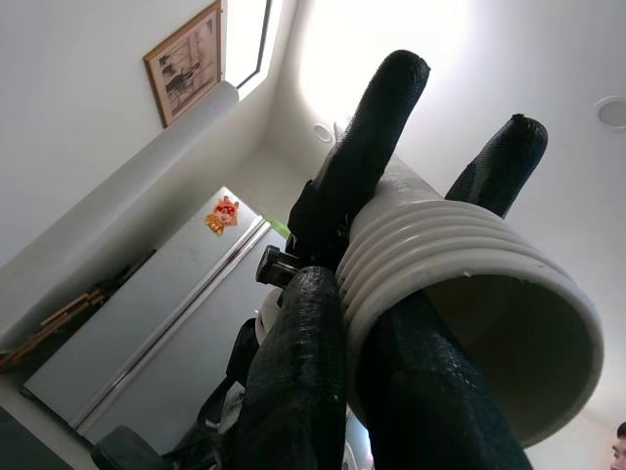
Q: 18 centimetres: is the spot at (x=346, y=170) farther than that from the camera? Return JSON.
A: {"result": false}
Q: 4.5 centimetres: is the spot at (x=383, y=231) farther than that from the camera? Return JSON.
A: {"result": true}
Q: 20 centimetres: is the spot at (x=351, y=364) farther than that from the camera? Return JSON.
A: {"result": false}
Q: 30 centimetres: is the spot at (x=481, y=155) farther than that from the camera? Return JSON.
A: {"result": false}
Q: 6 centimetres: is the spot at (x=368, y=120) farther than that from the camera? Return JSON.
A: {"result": true}
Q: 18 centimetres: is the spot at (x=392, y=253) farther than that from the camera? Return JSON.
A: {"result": false}
